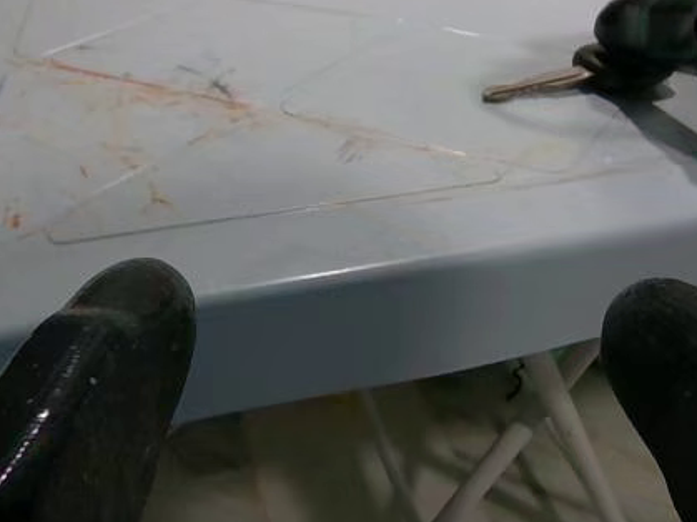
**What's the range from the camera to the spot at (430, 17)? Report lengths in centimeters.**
It's about 33.7cm away.

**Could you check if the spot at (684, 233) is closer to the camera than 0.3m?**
Yes.

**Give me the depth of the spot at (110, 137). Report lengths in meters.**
Its depth is about 0.234m.

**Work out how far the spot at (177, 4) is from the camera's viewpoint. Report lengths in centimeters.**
Its depth is about 35.2cm.

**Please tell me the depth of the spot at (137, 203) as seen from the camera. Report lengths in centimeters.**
That's 20.2cm.

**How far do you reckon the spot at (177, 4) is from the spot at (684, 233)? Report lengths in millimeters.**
Estimated: 273mm.

